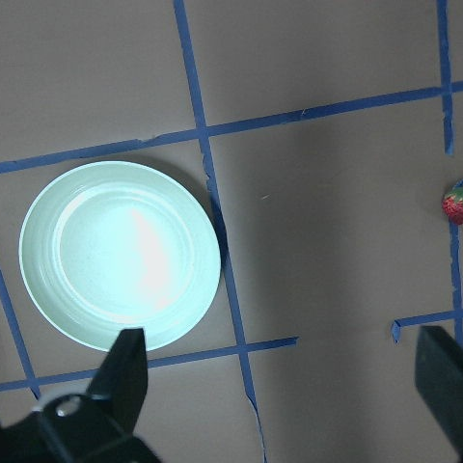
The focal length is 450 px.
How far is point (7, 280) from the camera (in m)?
0.473
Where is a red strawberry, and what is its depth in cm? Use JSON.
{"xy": [459, 206], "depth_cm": 43.4}
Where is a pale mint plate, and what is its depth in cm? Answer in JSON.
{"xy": [119, 246], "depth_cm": 46.0}
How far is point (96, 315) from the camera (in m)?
0.474
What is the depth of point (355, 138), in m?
0.441
